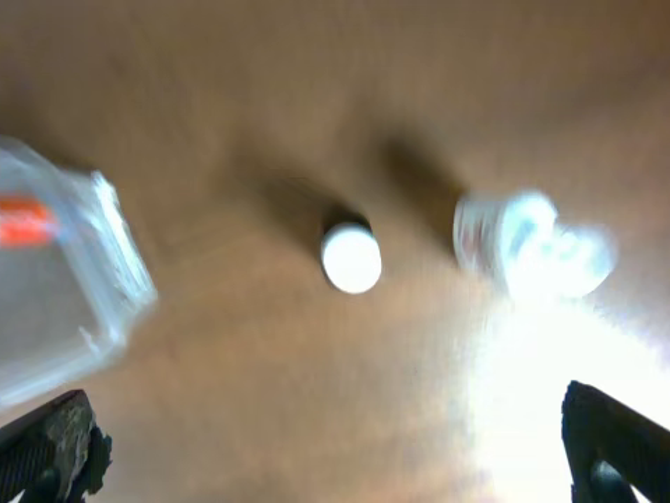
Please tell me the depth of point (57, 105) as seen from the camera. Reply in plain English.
It's 31.8 centimetres away.

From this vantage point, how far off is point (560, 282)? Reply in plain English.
Close to 24.1 centimetres.

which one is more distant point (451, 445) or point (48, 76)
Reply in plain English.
Point (451, 445), by depth.

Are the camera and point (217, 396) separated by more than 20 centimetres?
Yes.

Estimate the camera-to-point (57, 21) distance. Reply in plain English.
Roughly 31.0 centimetres.

